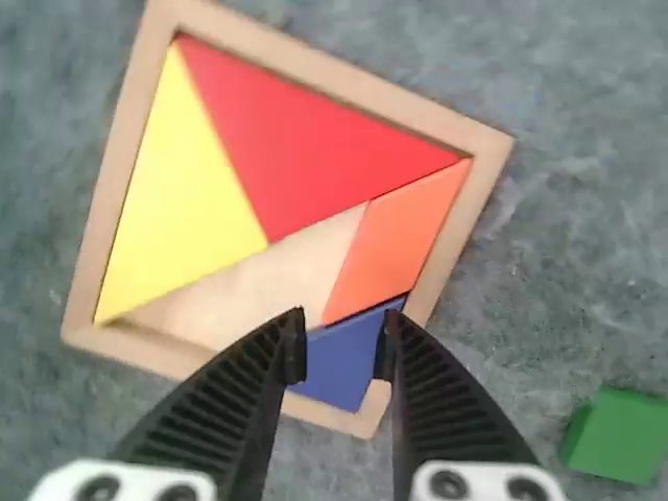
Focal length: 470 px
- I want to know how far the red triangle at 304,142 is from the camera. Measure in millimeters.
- The depth is 156 millimeters.
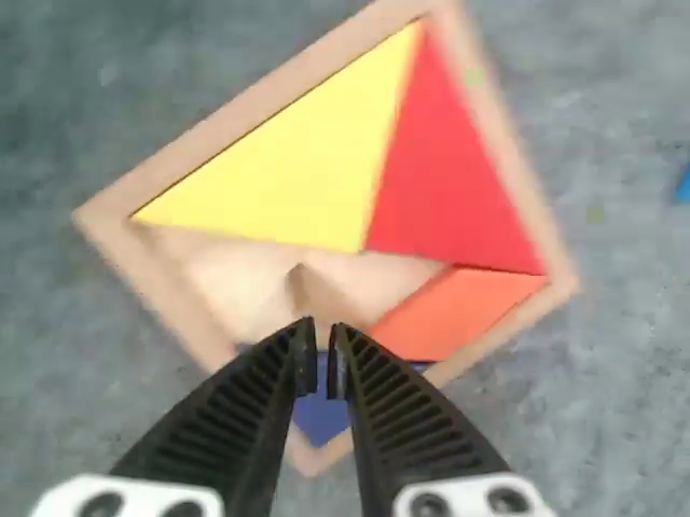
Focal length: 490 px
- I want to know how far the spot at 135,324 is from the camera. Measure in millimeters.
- The depth is 164 millimeters.
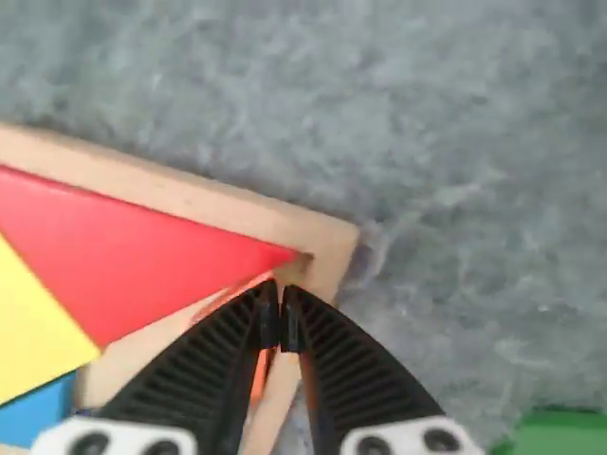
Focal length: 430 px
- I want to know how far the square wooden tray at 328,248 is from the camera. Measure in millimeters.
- The depth is 124 millimeters.
